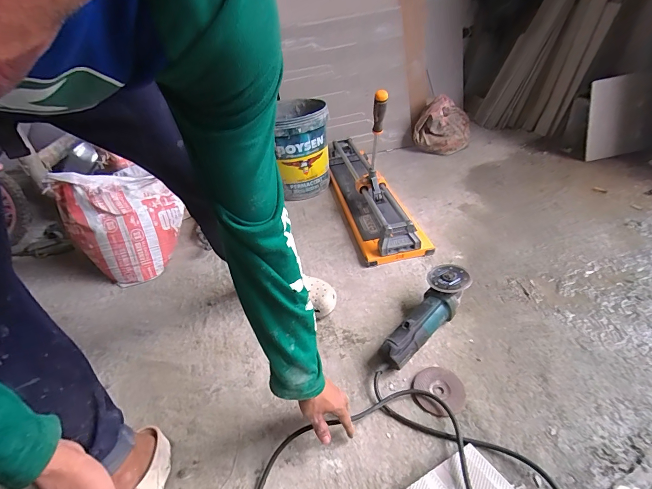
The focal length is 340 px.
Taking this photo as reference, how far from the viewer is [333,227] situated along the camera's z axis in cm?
118.1

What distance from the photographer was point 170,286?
103.7 cm

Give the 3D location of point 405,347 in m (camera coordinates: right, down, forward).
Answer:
(0.164, 0.212, 0.701)

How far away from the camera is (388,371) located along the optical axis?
724mm

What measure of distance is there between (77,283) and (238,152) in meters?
1.116

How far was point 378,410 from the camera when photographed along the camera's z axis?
657mm

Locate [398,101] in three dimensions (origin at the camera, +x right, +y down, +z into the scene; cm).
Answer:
(32.3, -63.6, 152.2)

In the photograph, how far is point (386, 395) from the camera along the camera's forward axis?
2.261 ft

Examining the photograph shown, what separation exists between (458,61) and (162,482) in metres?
2.098

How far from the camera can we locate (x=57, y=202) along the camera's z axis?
96.0 cm

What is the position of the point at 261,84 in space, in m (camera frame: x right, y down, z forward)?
(-0.051, -0.127, 0.271)

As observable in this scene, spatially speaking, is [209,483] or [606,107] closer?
[209,483]

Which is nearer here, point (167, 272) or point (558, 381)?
point (558, 381)

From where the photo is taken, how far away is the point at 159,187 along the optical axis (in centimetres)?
111.4

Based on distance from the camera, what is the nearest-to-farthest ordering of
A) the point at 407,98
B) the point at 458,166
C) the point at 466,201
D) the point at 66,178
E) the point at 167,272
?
the point at 66,178
the point at 167,272
the point at 466,201
the point at 458,166
the point at 407,98

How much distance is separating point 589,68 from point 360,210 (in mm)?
975

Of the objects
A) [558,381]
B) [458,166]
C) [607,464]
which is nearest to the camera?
[607,464]

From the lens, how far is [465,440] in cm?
59.8

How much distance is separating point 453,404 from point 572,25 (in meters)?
1.462

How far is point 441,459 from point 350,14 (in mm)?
1621

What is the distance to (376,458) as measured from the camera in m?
0.594

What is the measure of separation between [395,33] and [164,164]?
132.7 cm

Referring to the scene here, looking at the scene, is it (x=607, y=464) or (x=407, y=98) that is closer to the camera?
(x=607, y=464)
